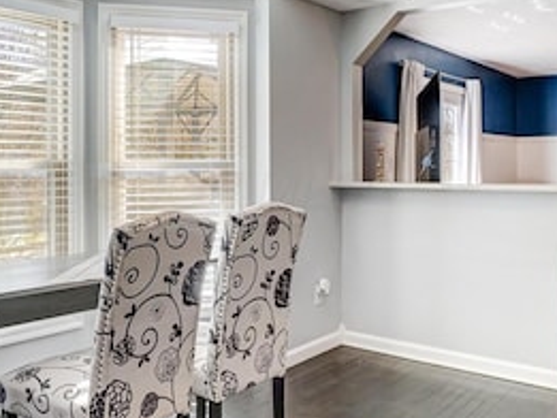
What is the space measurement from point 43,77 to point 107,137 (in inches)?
18.5

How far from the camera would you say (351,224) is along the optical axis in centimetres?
439

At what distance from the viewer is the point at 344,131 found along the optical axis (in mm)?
4405

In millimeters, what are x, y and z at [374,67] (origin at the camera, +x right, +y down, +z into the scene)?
(720, -1096, 4956)

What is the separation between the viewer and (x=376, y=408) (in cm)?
332

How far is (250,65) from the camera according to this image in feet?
12.6

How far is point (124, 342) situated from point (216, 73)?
2.20m

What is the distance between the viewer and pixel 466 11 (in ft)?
16.5

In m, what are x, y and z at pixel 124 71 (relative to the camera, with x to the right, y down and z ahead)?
(-0.87, -0.77, 3.50)

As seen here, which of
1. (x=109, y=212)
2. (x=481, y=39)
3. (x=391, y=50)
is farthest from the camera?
(x=481, y=39)

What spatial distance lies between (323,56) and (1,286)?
2722 millimetres

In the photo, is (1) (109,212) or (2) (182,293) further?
(1) (109,212)

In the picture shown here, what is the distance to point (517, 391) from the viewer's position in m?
3.61

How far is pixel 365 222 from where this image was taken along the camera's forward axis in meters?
4.33

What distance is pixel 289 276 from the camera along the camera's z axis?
2520 mm

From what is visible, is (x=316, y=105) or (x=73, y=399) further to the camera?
(x=316, y=105)

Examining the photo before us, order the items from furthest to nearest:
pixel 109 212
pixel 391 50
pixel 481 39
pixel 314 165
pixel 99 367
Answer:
pixel 481 39, pixel 391 50, pixel 314 165, pixel 109 212, pixel 99 367

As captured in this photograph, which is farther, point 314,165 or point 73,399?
point 314,165

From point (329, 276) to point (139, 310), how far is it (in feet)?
8.21

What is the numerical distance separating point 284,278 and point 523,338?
1895 millimetres

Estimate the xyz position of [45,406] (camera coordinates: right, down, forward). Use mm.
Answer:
(-766, 644, 2059)

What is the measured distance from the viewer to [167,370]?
82.4 inches

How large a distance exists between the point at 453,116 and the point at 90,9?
4394 millimetres
